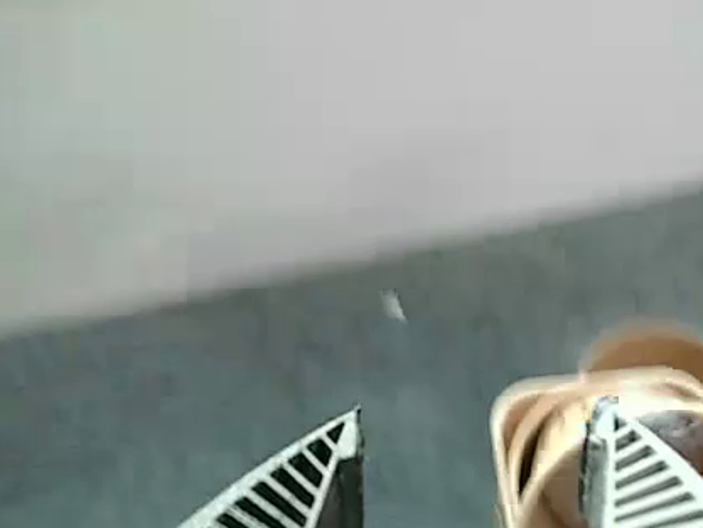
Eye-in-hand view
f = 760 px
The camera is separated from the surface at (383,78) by 43.2cm.
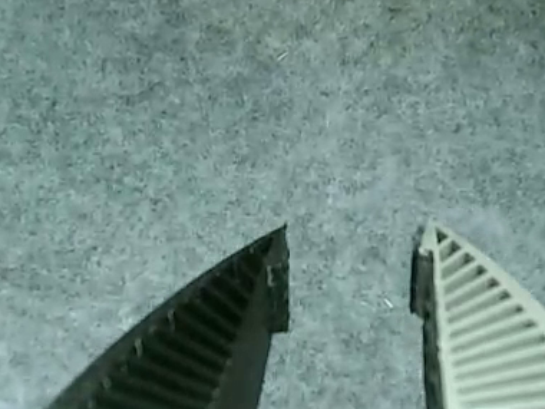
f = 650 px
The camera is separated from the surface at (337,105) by 17.5cm.
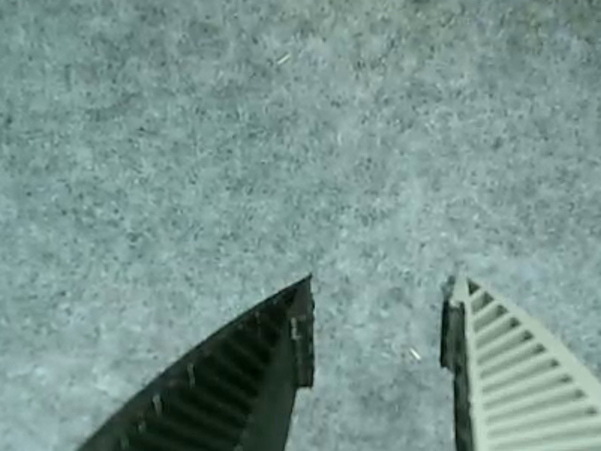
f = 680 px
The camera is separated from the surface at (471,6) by 15.1cm.
